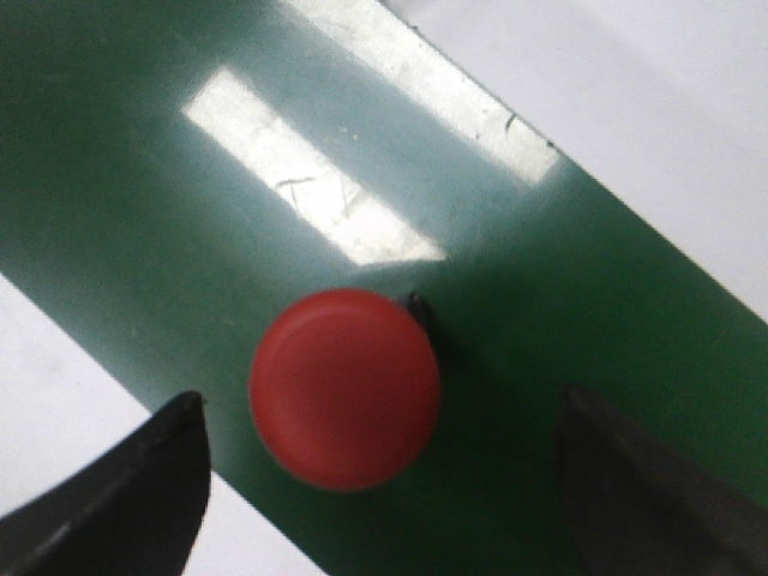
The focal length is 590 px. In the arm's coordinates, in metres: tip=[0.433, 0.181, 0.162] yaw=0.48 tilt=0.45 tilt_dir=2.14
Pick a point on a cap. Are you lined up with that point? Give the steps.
Cap: at (345, 389)
Where the gripper would land: (395, 436)
Offset right in the image ~ -0.008 m
Offset up in the image ~ 0.011 m
Image right, in the arm's axes = (cos(yaw), sin(yaw)) = (cos(0.48), sin(0.48)) = (0.887, 0.462)
Image up, in the arm's axes = (-sin(yaw), cos(yaw)) = (-0.462, 0.887)
Move = offset right * image right + offset up * image up = -0.008 * (0.887, 0.462) + 0.011 * (-0.462, 0.887) = (-0.012, 0.006) m
Goal = tip + move = (0.433, 0.181) + (-0.012, 0.006) = (0.421, 0.187) m
Length of the move = sqrt((-0.012)**2 + 0.006**2) = 0.013 m
Lined up (within 0.02 m)? 0.013 < 0.02, so yes
